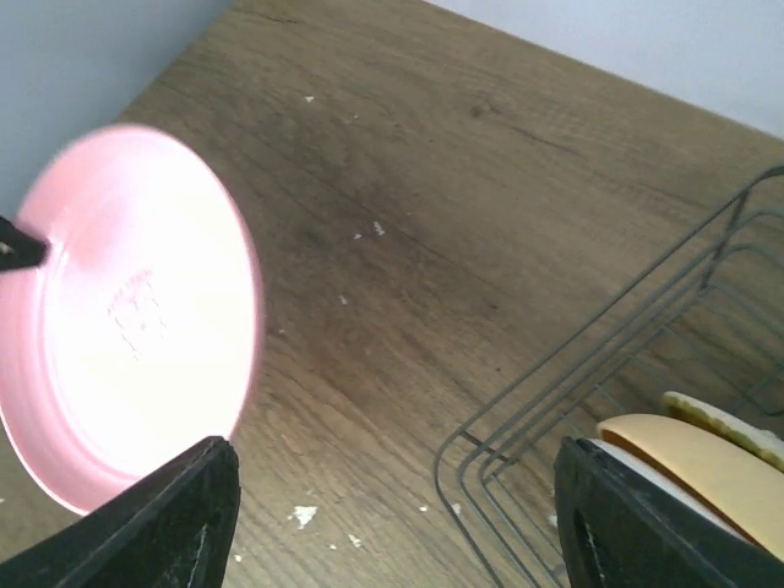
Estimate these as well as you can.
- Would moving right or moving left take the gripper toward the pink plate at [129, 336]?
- Left.
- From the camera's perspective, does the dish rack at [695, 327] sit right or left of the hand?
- Right.
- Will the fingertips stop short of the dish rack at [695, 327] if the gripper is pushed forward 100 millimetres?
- Yes.
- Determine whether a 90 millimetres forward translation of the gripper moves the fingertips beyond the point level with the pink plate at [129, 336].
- No.
